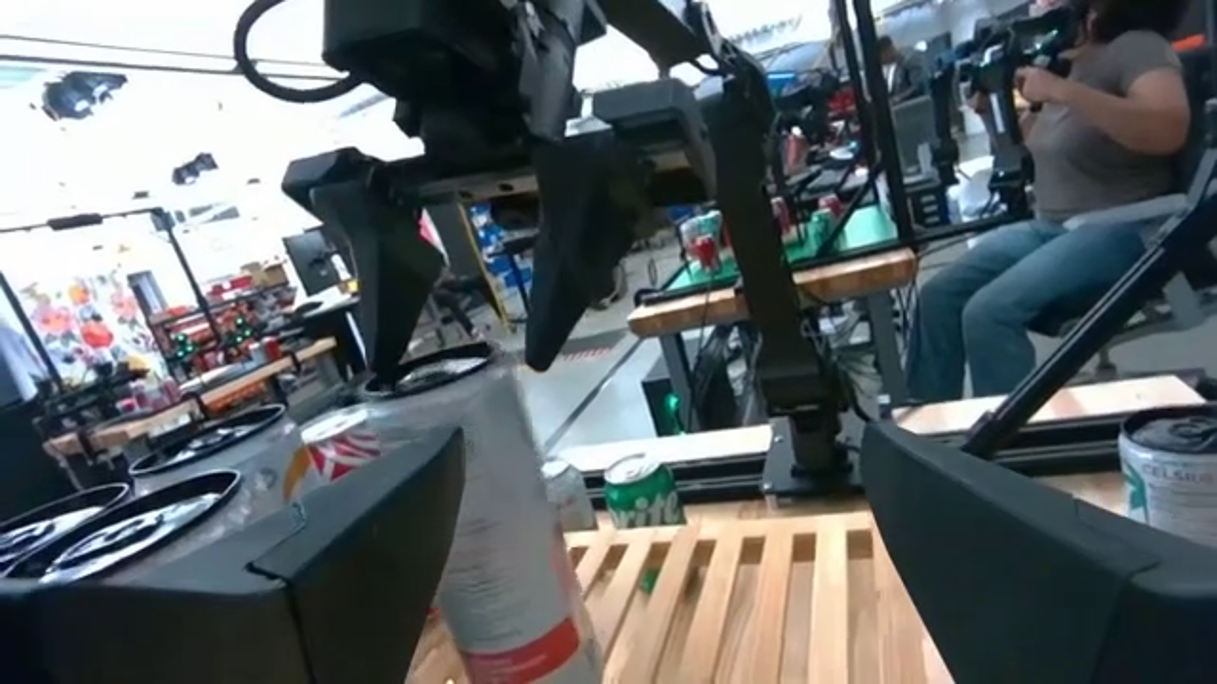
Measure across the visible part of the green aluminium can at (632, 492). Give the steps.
Actual span ≈ 6.2 cm
Endpoints: (605, 496), (673, 487)
Span in the image = √((673 − 605)² + (496 − 487)²) = 69 px
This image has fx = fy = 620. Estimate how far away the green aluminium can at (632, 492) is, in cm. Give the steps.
Distance = focal length × actual span / span in the image = 620 × 6.2 / 69 = 55.7 cm
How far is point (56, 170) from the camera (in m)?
3.76
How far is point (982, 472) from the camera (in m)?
0.08
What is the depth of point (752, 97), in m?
0.49
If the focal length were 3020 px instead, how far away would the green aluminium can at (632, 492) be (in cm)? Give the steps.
Distance = focal length × actual span / span in the image = 3020 × 6.2 / 69 = 271.4 cm
